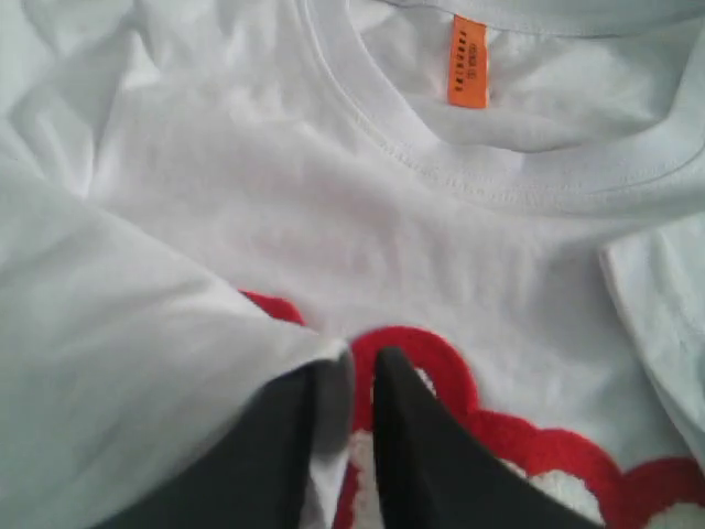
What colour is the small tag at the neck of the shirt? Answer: The tag is orange.
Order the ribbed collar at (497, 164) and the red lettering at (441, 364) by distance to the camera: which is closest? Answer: The red lettering
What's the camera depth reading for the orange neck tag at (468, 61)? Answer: Approximately 0.215m
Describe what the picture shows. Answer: A close view of a white T-shirt with a red and white design on the front, with dark gripper fingers near the bottom by a fold of white fabric.
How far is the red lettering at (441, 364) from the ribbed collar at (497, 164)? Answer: Approximately 0.074m
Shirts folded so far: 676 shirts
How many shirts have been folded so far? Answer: 676 shirts have been folded so far.
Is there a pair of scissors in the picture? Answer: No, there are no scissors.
